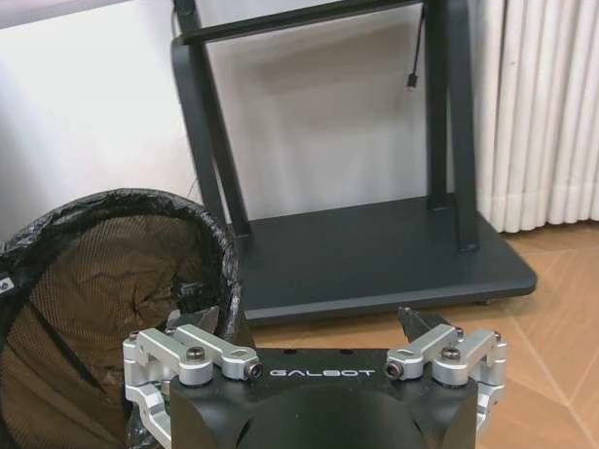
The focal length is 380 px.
Please tell me the depth of pixel (589, 399) as seen from the camera. (in millimeters)
575
Please tell me the depth of pixel (223, 59) as seen from the camera. (in millimeters)
959
Please tell me the depth of pixel (231, 327) as seen from the camera. (in millimeters)
273
Please tell me the depth of pixel (573, 124) as seen from the camera. (in millimeters)
839
Please tell me the depth of pixel (558, 8) as seen from the camera. (in millimeters)
745
Please tell me the depth of pixel (3, 302) as seen from the camera. (in millimeters)
333
How far away does pixel (67, 288) sit from the point where this was shot? (in millimeters)
373
